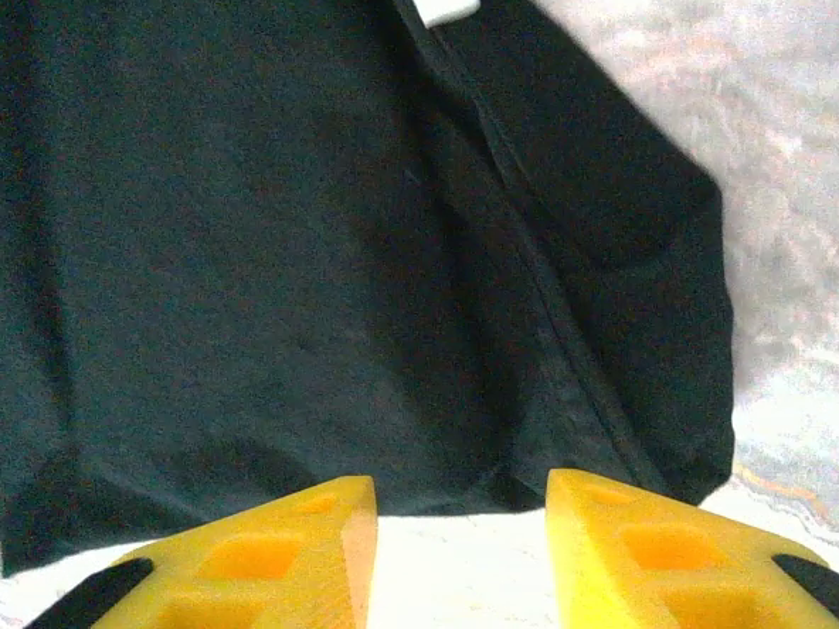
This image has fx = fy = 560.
Lateral offset, tool tip to the black fabric at pixel (322, 238)?
3.2 centimeters to the left
Should the arm shift up or down, in the image from its camera, to be aimed at the black fabric at pixel (322, 238)?
up
Along the approach direction, how far must the gripper still advance to reach the black fabric at pixel (322, 238)?
5.4 centimeters
